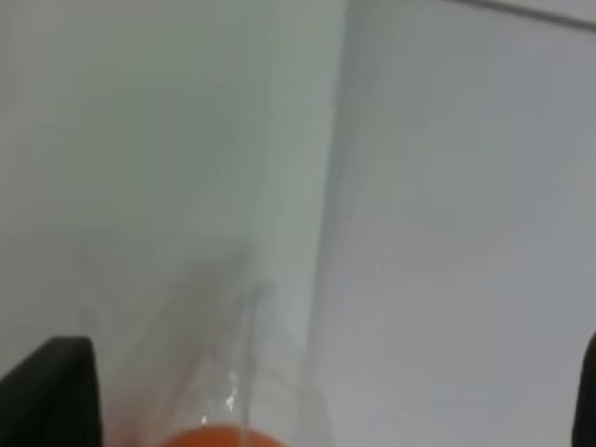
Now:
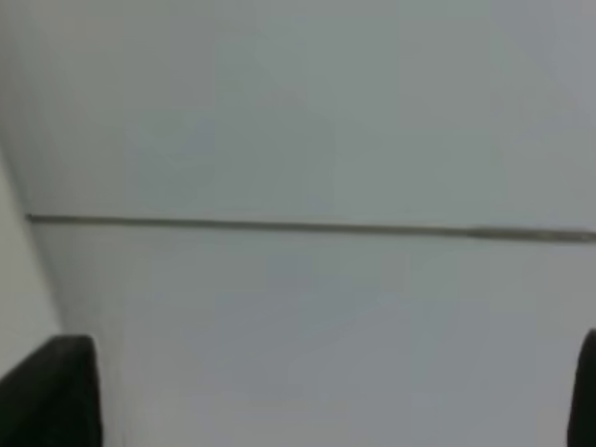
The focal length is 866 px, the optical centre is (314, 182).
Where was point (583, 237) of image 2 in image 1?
out of view
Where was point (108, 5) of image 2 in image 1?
out of view
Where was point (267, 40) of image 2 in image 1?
out of view
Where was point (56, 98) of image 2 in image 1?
out of view
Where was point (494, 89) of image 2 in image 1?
out of view
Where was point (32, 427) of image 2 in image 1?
on the gripper
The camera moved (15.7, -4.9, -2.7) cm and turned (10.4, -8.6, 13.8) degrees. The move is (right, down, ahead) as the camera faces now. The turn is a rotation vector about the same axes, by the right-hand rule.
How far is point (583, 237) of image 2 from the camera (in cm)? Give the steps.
Same point in image 1: out of view, so can't triangulate
Depth ≈ 40.7 cm
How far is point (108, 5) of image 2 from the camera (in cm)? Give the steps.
Same point in image 1: out of view, so can't triangulate
Depth ≈ 39.6 cm
